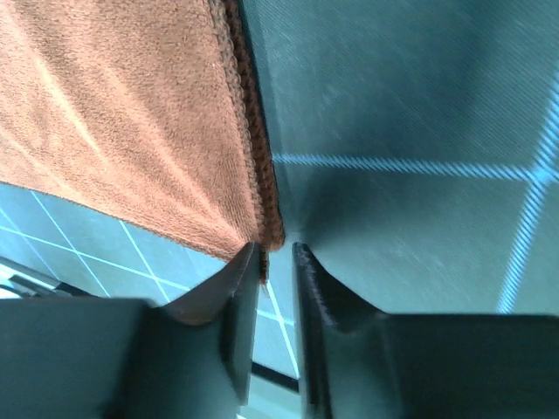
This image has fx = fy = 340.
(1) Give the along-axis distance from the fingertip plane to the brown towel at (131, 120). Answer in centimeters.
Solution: approximately 4.1 centimeters
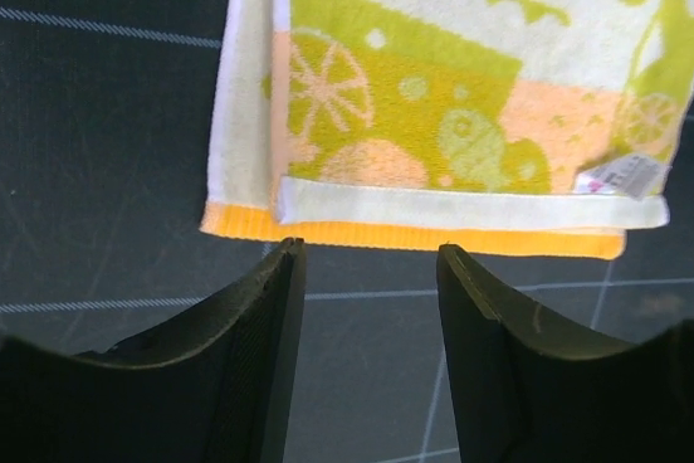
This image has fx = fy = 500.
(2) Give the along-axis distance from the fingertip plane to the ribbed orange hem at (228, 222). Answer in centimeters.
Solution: approximately 4.1 centimeters
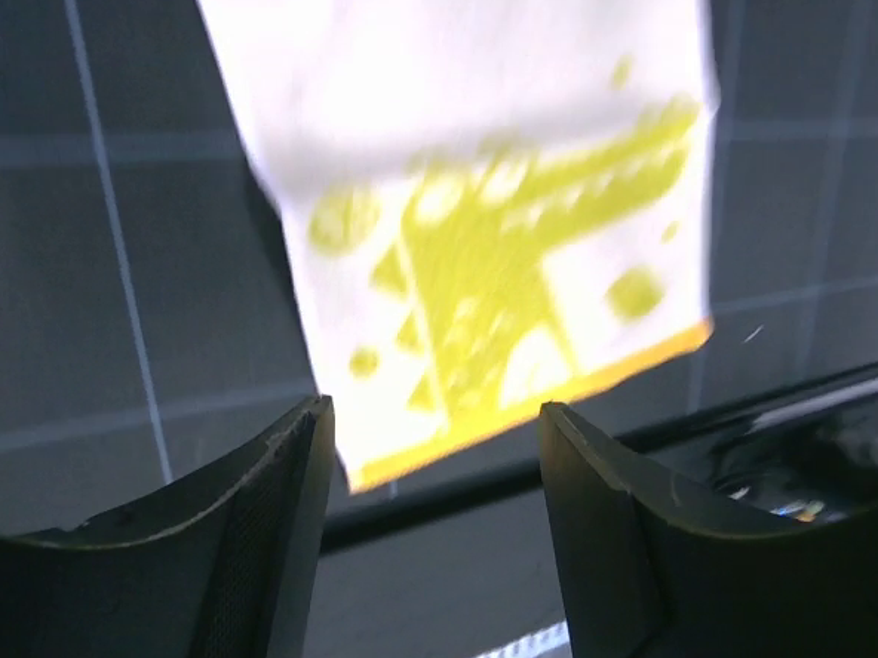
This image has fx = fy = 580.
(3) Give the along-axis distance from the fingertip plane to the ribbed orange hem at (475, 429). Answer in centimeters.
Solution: approximately 8.4 centimeters
